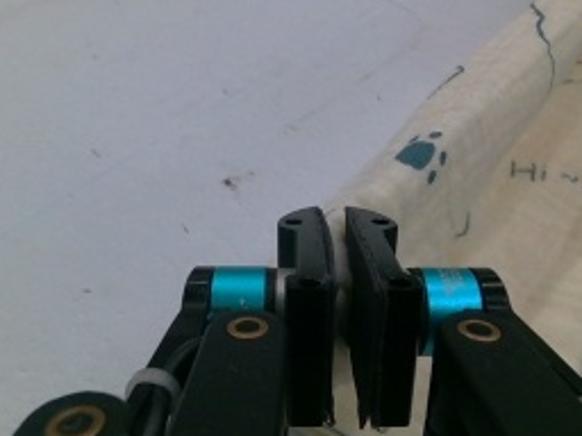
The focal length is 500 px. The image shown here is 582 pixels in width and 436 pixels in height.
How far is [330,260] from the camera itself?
88 mm

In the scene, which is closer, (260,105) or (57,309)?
(57,309)

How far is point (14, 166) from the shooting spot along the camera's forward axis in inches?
7.66

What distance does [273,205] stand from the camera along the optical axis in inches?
7.32

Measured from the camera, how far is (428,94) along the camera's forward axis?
23.6 cm

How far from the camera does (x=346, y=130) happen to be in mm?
216

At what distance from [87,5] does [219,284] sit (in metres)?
0.257

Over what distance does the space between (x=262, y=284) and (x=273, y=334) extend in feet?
0.055

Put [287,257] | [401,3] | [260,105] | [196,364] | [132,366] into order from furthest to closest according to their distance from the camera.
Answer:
1. [401,3]
2. [260,105]
3. [132,366]
4. [287,257]
5. [196,364]

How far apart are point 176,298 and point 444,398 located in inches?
4.20

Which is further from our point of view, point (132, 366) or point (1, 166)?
point (1, 166)

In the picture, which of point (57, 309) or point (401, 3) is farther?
point (401, 3)

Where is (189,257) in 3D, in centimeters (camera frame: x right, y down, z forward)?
(-3.5, 1.4, 16.9)

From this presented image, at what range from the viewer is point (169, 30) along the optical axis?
0.265m

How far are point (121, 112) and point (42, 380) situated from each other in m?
0.123

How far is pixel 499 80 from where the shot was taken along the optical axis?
0.541 feet

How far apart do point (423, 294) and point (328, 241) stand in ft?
0.070

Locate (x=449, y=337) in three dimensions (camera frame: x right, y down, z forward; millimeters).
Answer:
(22, 17, 69)

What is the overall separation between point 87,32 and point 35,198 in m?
0.120

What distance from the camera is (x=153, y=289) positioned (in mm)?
160

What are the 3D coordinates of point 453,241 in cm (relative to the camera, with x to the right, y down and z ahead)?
(5.4, 0.8, 16.5)

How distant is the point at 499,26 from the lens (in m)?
0.282

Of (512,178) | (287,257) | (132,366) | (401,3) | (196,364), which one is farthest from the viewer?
(401,3)
